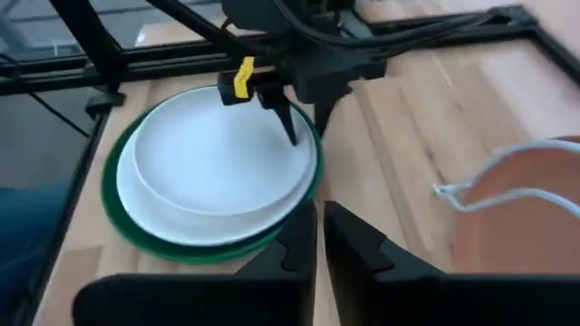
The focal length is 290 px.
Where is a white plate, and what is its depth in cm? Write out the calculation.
Position in the image: (220, 164)
Endpoints: (137, 134), (304, 172)
Span in the image = √((304 − 137)² + (172 − 134)²) = 171 px
Actual span ≈ 19.3 cm
Depth = focal length × actual span / span in the image = 290 × 19.3 / 171 = 32.7 cm
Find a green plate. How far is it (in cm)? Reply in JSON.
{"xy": [194, 254], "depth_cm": 27.5}
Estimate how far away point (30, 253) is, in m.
0.494
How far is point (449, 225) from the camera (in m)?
0.321
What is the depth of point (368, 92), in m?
0.452
